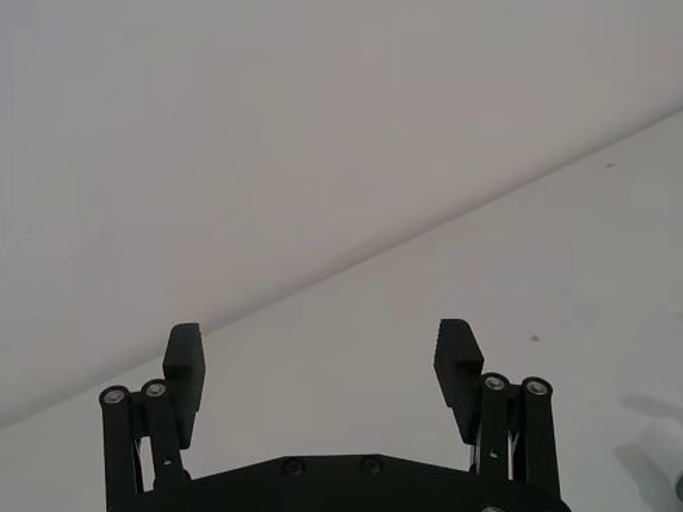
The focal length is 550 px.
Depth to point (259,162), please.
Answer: 36.4 cm
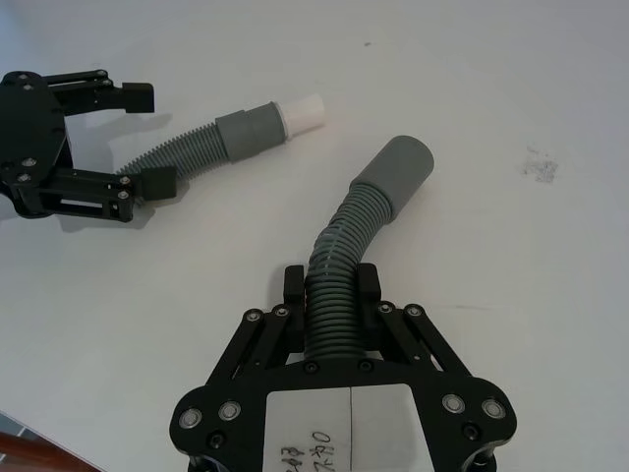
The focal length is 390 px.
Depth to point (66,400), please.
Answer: 16.5 cm
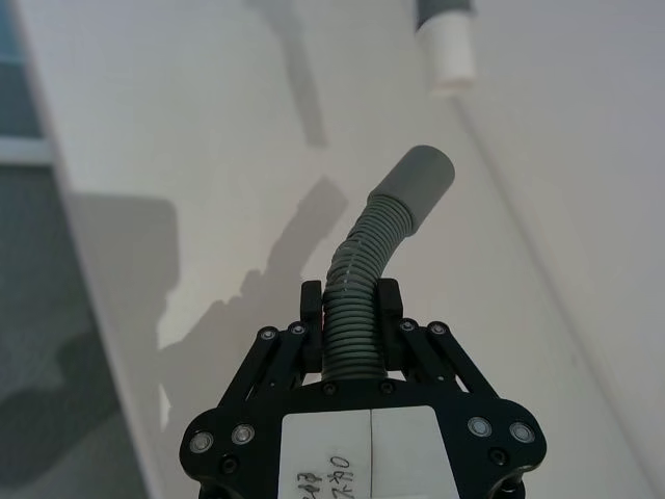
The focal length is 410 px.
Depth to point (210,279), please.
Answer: 20.9 cm
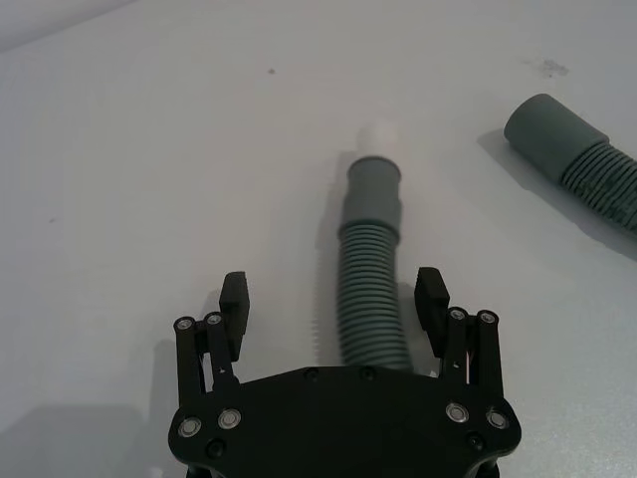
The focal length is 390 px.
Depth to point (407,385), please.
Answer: 9.7 cm
